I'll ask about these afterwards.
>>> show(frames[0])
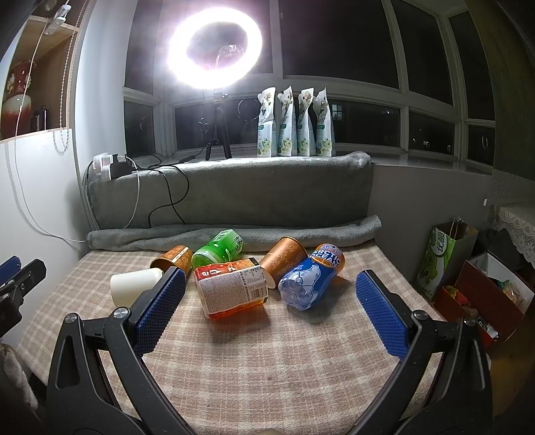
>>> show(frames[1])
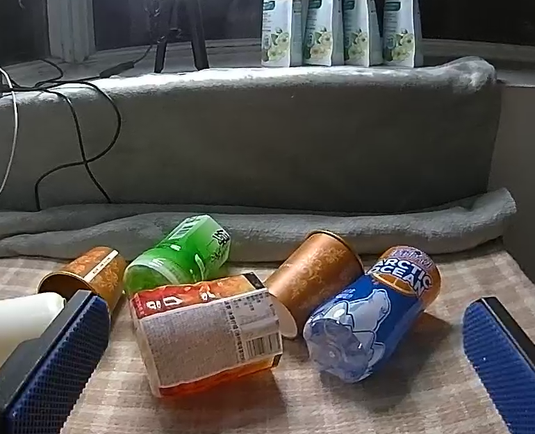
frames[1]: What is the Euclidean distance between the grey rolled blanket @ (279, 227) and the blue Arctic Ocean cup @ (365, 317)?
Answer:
About 19.1 cm.
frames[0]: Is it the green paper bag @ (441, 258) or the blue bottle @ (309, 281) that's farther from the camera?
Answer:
The green paper bag.
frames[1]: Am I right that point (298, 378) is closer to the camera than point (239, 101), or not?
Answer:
Yes.
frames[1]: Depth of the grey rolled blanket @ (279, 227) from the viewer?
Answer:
About 46.1 cm.
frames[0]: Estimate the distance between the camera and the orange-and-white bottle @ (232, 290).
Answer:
About 26.2 cm.
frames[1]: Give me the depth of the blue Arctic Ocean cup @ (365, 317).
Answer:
About 28.8 cm.
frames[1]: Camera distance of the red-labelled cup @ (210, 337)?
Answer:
About 27.5 cm.
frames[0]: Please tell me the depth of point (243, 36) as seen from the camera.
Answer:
About 43.2 cm.
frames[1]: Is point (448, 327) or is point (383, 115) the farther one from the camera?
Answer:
Point (383, 115).
